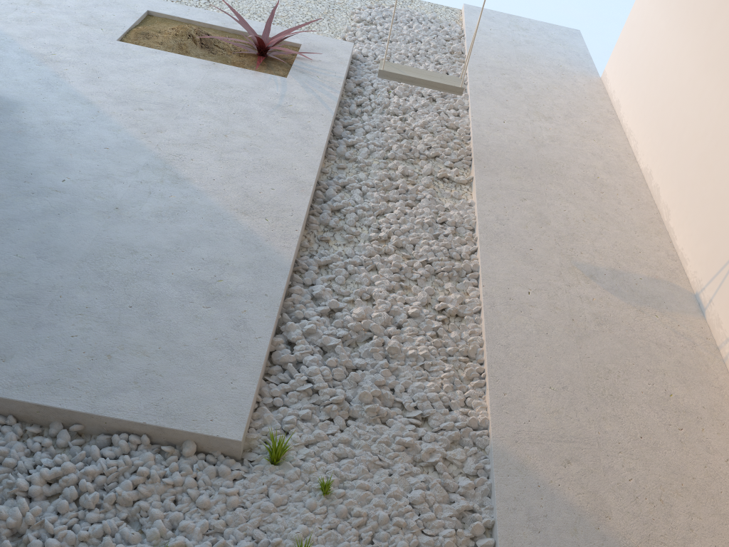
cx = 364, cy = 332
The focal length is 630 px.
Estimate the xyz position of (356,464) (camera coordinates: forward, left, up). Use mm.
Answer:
(2060, 27, -429)

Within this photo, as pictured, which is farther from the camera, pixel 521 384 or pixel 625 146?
pixel 625 146

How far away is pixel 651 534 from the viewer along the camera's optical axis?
204 centimetres

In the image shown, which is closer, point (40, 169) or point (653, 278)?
point (40, 169)

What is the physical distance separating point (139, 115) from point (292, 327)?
62.3 inches

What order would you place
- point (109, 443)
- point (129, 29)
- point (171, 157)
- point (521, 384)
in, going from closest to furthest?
point (109, 443)
point (521, 384)
point (171, 157)
point (129, 29)

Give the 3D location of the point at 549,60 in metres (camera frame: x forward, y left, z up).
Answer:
(4.96, -1.46, 2.14)

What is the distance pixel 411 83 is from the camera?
334cm

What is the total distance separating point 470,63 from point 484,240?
2.20 m

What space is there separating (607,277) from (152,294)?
2.07 metres

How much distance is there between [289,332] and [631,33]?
3686 mm

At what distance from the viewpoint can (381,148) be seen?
3575 millimetres

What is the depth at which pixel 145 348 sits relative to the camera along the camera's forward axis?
2.13 metres

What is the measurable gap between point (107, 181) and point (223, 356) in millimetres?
1132

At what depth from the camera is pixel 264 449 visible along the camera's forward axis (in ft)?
6.67

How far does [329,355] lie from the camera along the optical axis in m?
2.39

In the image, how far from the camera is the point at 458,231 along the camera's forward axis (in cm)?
315

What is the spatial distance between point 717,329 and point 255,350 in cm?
206

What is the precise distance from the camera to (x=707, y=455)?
2.33m

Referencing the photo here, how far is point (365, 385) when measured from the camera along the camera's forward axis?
225cm

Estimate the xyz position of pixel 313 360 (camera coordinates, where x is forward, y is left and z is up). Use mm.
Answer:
(2285, 185, -101)

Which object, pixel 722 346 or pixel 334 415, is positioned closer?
pixel 334 415

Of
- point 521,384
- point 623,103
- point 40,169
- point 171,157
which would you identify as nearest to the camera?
point 521,384
